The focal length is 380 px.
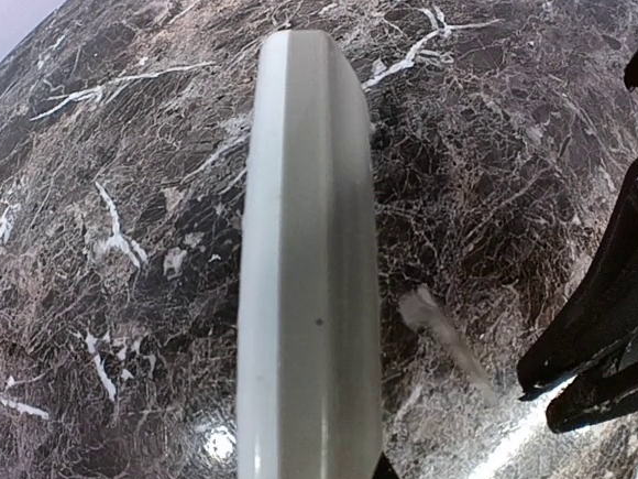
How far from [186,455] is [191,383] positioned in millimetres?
35

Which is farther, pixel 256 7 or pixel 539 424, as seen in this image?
pixel 256 7

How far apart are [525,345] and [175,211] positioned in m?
0.183

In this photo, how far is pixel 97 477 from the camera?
6.1cm

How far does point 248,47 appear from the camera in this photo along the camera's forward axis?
0.725 ft

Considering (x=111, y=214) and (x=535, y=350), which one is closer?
(x=535, y=350)

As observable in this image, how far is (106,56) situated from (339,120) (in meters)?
0.282

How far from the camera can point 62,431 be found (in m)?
0.157

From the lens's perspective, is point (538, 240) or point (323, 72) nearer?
point (323, 72)

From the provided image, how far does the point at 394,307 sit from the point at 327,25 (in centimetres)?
18.0

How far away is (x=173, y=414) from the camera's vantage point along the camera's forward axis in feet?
0.511

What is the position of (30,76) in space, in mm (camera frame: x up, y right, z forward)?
(156, -271, 261)

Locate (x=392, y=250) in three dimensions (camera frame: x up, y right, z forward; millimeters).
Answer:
(-5, 33, 168)

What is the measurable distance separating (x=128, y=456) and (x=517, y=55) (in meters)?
0.271

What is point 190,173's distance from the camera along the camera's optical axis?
0.640 feet

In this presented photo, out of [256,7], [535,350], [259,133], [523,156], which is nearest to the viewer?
[259,133]

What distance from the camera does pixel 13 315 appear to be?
184mm

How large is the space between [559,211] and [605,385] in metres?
0.126

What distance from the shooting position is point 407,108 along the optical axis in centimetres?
19.1

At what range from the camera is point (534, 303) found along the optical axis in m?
0.152

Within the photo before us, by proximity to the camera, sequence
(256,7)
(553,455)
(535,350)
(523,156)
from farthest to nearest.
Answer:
(256,7), (523,156), (553,455), (535,350)

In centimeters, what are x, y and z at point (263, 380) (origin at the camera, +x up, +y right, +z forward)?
(-1.8, -0.7, 4.6)

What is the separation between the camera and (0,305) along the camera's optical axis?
18.7 cm
